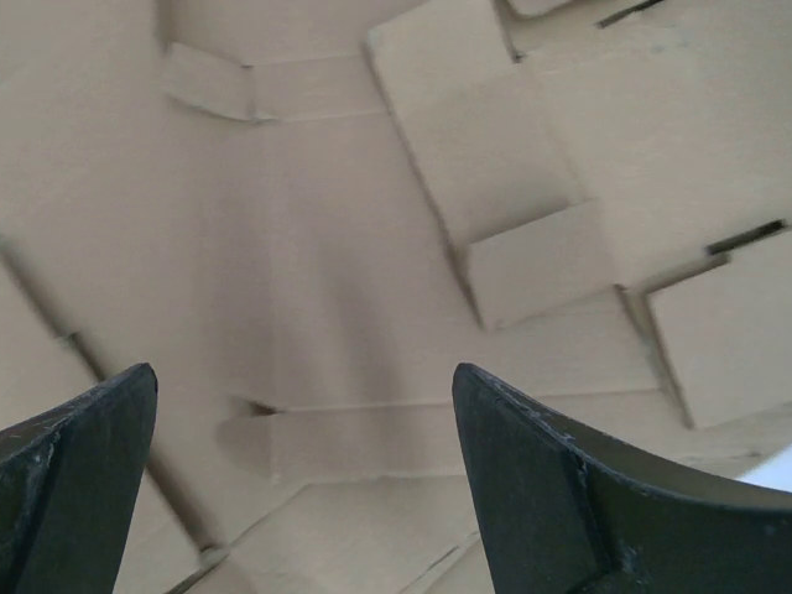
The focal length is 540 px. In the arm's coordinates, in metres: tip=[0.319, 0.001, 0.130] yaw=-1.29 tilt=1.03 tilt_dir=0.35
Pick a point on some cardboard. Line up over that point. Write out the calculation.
Cardboard: pixel (542, 265)
Where the gripper would land: (328, 379)
Gap right in the image ≈ 0.088 m
Gap up in the image ≈ 0.046 m
Image right, in the arm's axes = (cos(yaw), sin(yaw)) = (cos(-1.29), sin(-1.29)) = (0.277, -0.961)
Image up, in the arm's axes = (-sin(yaw), cos(yaw)) = (0.961, 0.277)
Move = gap right × image right + gap up × image up = 0.088 × (0.277, -0.961) + 0.046 × (0.961, 0.277) = (0.069, -0.072) m
New position = tip + move = (0.319, 0.001) + (0.069, -0.072) = (0.388, -0.071) m
Length of the move = √(0.069² + (-0.072)²) = 0.100 m
Lined up already (within 0.02 m)? 0.100 ≥ 0.02, so no
